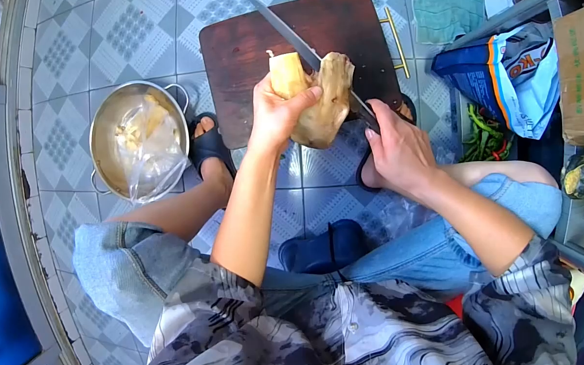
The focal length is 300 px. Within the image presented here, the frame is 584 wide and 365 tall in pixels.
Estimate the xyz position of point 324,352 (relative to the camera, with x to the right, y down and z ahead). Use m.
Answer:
(0.041, 0.204, 0.316)

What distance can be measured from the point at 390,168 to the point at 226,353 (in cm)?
29.0

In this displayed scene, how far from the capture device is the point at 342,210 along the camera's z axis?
29.18 inches

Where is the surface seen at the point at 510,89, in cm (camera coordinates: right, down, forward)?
(38.4, -14.8, 40.1)

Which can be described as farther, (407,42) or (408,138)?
(407,42)

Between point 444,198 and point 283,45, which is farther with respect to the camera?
point 283,45

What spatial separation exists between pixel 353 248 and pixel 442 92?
0.451 metres

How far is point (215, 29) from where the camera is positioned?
522mm

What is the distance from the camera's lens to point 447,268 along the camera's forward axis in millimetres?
393

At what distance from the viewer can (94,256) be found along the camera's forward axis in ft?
0.987

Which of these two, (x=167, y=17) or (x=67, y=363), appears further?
(x=67, y=363)

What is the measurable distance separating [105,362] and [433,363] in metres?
1.313

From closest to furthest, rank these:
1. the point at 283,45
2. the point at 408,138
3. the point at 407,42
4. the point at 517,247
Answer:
the point at 517,247 → the point at 408,138 → the point at 283,45 → the point at 407,42

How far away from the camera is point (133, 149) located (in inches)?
26.15

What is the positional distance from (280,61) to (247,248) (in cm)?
24.5

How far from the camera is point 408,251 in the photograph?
0.448 m

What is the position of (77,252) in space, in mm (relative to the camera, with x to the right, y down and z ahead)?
(-273, 100, 309)

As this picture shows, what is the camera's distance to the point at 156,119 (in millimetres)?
687

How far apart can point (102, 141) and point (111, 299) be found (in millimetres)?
543

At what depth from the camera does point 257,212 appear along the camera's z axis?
0.394 meters

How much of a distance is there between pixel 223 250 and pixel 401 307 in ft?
0.775

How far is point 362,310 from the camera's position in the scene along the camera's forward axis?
329 millimetres

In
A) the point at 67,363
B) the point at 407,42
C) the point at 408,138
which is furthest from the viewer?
the point at 67,363
